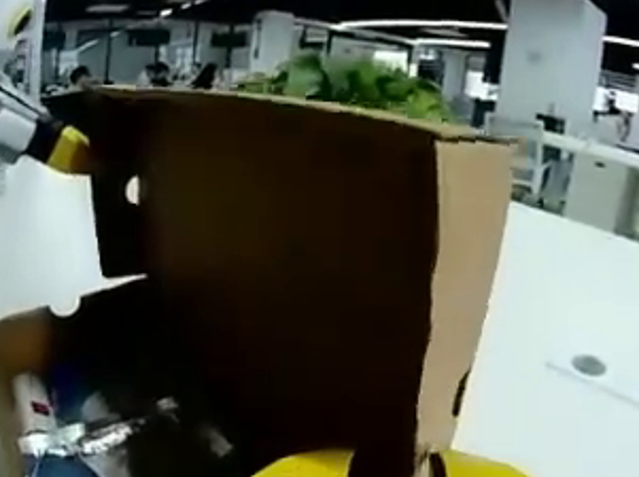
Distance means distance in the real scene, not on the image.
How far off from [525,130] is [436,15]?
10.111ft

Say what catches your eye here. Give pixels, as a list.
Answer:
- shoe box (13, 427)

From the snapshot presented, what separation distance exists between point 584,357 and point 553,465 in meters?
0.184

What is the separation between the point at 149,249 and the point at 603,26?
6.380 metres

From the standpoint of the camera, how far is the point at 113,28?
5453mm

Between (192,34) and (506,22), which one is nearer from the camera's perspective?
(506,22)

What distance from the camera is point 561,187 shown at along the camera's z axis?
300.5cm

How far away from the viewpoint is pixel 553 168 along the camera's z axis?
301.2 cm

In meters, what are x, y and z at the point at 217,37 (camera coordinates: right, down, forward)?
(-1.566, -2.895, 5.963)

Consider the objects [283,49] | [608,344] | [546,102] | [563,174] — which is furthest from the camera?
[283,49]

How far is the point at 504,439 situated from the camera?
0.313 m

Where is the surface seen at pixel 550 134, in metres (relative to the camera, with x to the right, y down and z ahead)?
(1.780, -0.827, 3.103)

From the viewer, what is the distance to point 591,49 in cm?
449.7

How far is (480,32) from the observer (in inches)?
203.08

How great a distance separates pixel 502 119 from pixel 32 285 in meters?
3.320

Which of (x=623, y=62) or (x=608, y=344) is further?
(x=623, y=62)

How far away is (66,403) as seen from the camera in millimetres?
280

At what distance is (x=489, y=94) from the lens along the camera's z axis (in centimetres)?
529.1
